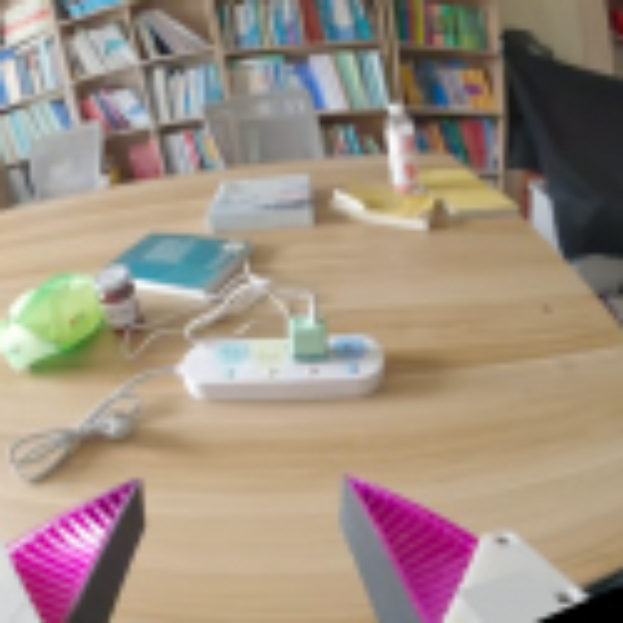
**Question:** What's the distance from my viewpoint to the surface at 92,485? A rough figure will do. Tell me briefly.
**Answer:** Around 15 inches.

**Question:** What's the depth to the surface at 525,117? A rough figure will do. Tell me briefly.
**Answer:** Roughly 73 inches.

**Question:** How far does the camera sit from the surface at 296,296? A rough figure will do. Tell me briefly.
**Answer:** Roughly 26 inches from the viewpoint.

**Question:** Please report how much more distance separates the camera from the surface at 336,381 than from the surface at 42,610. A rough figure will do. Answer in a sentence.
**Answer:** The surface at 336,381 is farther by 16 inches.

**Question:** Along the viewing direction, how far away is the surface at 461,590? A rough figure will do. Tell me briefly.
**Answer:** Looks like 3 inches.

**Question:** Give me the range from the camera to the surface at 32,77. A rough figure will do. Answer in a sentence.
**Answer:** The camera is 67 inches from the surface at 32,77.

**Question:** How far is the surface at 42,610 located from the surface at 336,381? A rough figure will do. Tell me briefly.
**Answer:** Roughly 16 inches in a straight line.

